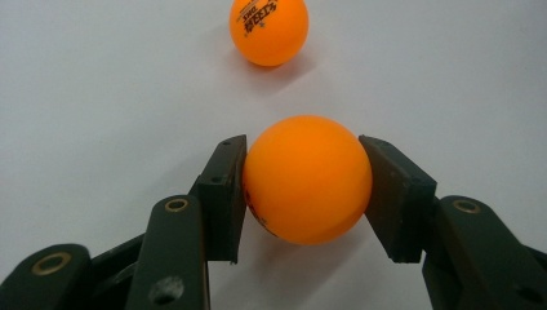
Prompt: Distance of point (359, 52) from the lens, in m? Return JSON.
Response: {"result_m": 0.164}

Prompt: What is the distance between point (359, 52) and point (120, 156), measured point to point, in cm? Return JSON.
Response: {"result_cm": 14.0}

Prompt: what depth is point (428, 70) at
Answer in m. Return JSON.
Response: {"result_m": 0.159}

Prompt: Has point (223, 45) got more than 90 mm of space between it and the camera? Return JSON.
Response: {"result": true}

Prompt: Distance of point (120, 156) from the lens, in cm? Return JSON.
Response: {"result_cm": 12.9}

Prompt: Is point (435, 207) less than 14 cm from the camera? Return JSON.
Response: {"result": true}

